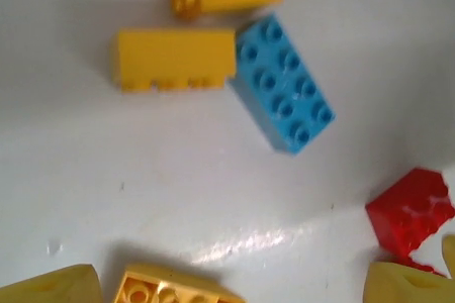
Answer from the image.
To line the gripper up with the red bricks along the image's horizontal axis, should it move left or right? Answer: right
Toward the blue brick at x=284, y=97: must the red bricks shift left or right in the frame? Answer: left
From the blue brick at x=284, y=97, which vertical direction in the image leads to the red bricks? Say up or down. Answer: down
i'm wondering: would 8 cm forward leave the fingertips short of the blue brick at x=284, y=97? Return a boolean. Answer: true
